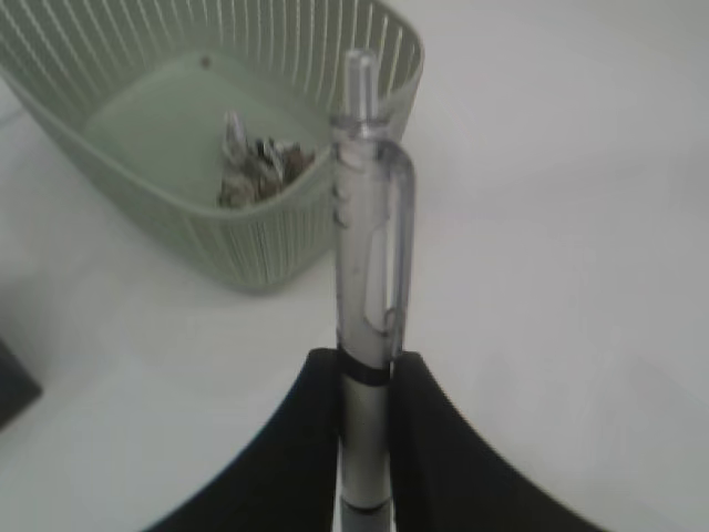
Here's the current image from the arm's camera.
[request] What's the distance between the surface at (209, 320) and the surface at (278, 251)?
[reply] 7 centimetres
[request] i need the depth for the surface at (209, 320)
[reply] Close to 29 centimetres.
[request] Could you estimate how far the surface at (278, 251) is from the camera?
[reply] Approximately 24 centimetres.
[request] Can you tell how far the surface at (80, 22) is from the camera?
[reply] Roughly 32 centimetres from the viewpoint.
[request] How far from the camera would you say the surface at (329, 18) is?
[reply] About 32 centimetres from the camera.
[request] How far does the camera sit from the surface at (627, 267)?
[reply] Roughly 32 centimetres from the viewpoint.
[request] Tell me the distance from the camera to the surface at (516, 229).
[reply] That's 33 centimetres.
